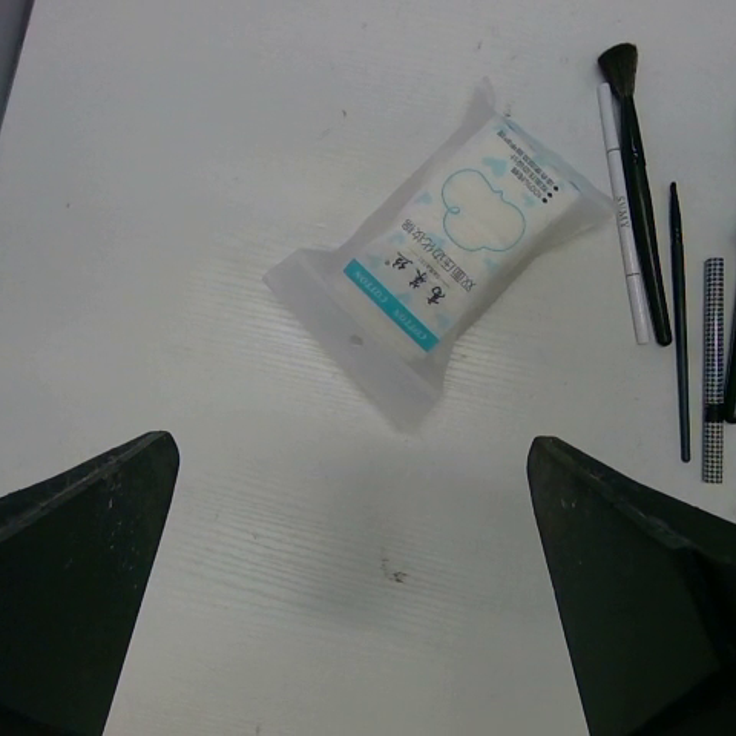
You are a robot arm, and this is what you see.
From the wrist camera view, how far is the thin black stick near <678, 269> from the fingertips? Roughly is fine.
0.28 m.
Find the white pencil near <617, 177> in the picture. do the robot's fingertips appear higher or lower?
Lower.
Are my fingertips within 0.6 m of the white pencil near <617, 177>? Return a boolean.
True
